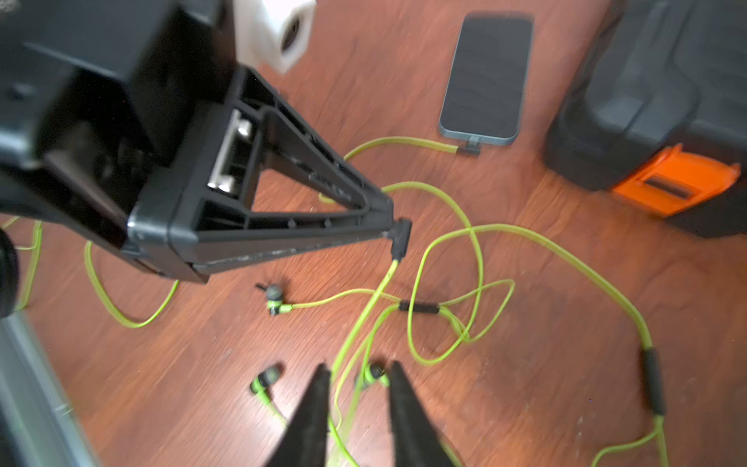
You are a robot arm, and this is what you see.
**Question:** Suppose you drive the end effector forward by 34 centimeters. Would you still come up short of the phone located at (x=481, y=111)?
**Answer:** No

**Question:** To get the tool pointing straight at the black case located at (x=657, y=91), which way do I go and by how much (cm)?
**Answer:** Right 17.0 centimeters / up 8.6 centimeters

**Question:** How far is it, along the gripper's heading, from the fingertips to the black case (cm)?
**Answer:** 10.6 centimeters

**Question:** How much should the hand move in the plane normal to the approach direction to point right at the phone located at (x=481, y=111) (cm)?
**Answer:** Right 11.0 centimeters / up 7.1 centimeters

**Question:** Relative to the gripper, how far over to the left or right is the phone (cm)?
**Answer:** Right 11.0 centimeters

